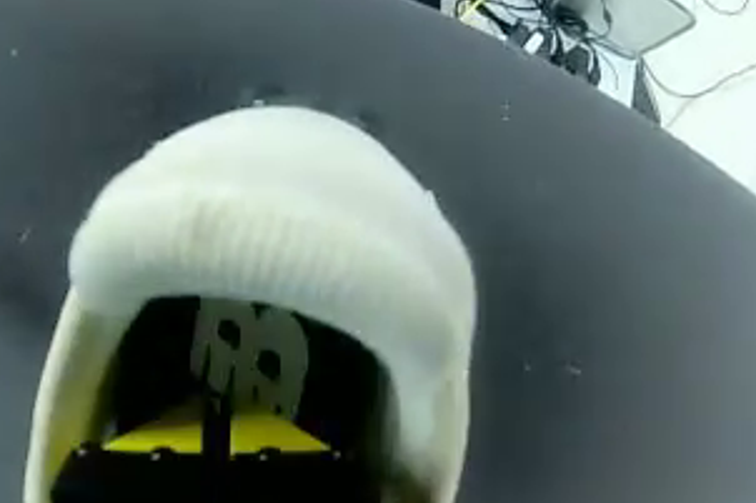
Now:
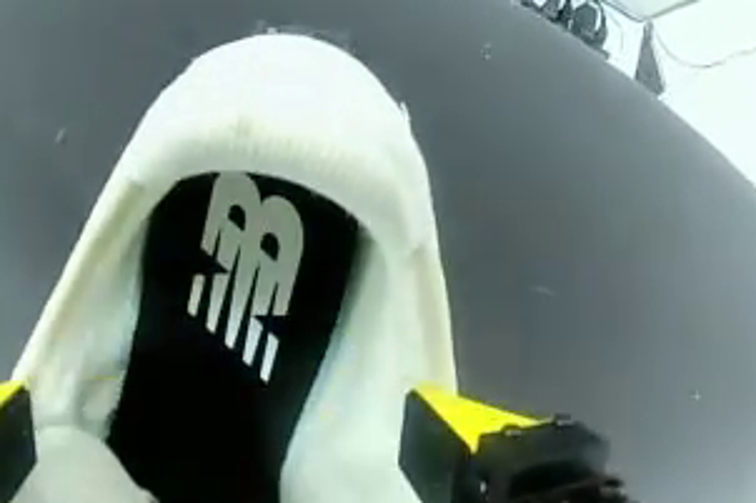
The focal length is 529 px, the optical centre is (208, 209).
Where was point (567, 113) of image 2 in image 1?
[591, 173]
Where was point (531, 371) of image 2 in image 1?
[565, 457]
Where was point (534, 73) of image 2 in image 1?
[555, 132]
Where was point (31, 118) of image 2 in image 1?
out of view
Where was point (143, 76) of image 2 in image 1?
[118, 163]
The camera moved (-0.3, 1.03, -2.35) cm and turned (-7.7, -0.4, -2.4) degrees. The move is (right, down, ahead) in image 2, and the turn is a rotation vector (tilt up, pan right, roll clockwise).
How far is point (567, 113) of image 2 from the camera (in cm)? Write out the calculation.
Match in image 1: (591, 173)
Lens distortion: too large to triangulate
Depth by eye ≈ 17.4 cm
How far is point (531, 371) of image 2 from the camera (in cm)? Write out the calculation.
Match in image 1: (565, 457)
Lens distortion: too large to triangulate
Depth by eye ≈ 18.1 cm
